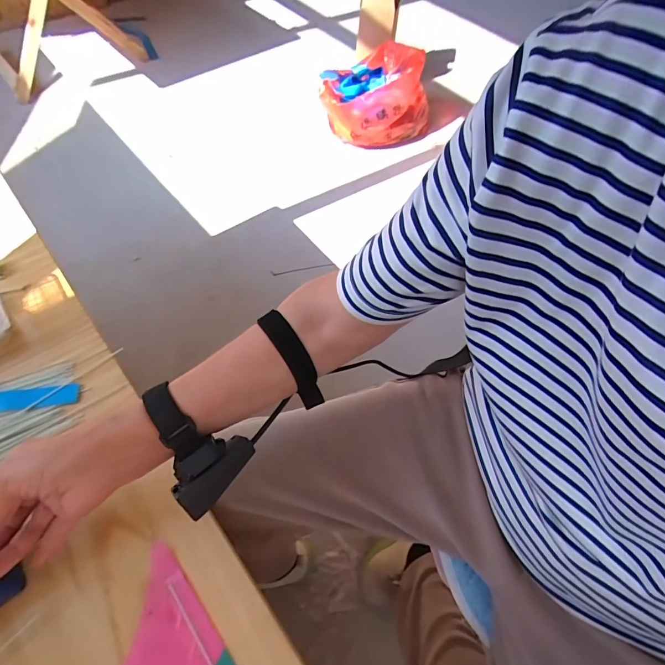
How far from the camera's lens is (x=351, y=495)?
1.424ft

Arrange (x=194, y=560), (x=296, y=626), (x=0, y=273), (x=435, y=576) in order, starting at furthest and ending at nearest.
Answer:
(x=296, y=626)
(x=435, y=576)
(x=0, y=273)
(x=194, y=560)

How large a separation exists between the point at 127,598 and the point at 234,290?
904 millimetres

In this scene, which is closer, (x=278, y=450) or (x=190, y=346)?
(x=278, y=450)

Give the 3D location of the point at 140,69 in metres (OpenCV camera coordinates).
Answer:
(-0.792, -1.084, 1.662)

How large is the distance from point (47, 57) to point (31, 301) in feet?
6.160

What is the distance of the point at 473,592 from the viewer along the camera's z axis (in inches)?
18.01

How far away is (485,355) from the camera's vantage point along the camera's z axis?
29.1 centimetres

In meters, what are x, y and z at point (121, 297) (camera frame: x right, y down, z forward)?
(-0.589, -0.098, 1.126)

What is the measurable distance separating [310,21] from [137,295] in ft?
5.318

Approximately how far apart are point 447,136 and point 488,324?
1553 mm

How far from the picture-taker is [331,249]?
1521 millimetres

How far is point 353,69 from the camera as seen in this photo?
57.74 inches

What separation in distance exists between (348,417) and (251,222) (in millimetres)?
1003

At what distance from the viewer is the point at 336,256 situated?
1.557m

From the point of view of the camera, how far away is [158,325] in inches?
44.08

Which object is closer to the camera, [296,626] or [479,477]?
[479,477]

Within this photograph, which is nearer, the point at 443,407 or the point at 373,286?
the point at 373,286

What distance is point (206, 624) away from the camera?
372 millimetres

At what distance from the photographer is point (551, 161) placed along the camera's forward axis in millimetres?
194

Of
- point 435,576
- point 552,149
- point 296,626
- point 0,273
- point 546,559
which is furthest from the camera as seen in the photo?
point 296,626

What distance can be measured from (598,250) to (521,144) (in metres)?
0.067

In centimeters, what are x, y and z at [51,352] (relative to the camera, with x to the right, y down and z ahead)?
(-34.7, 2.4, 49.8)
